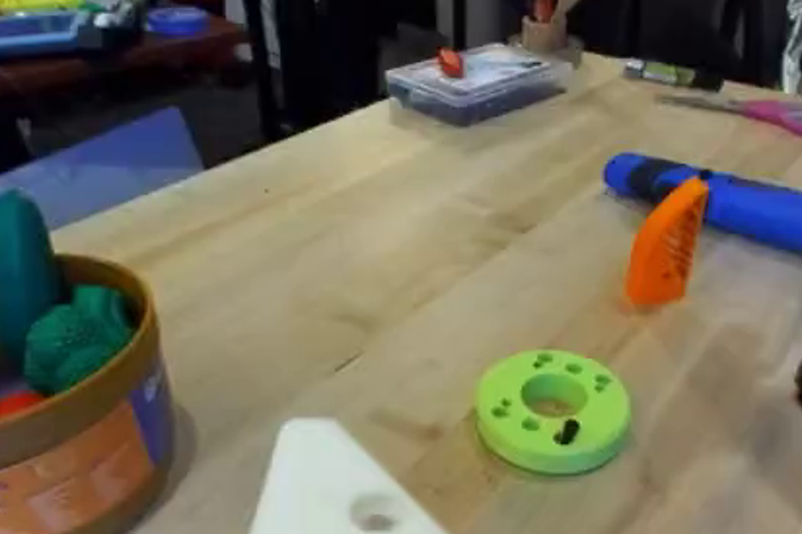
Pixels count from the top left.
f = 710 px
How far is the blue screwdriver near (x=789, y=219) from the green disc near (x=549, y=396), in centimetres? I get 27.5 cm.
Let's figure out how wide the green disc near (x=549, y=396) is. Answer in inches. Something like 3.3 in.
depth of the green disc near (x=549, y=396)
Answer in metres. It's roughly 0.427 m from the lens.
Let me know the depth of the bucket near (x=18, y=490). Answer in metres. 0.291 m, roughly.
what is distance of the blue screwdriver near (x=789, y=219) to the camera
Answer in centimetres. The depth is 55.9 cm.
